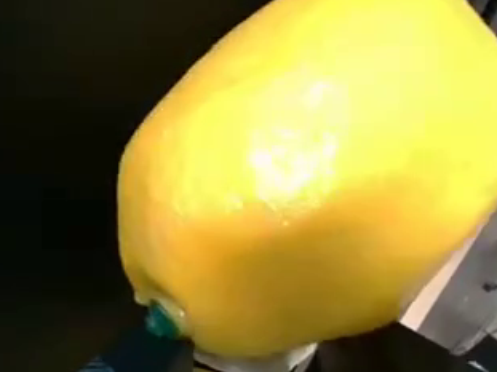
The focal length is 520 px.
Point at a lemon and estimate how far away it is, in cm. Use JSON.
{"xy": [317, 160], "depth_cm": 6.4}
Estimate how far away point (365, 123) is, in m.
0.06
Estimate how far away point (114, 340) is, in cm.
12.0
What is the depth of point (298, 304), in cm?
7.2
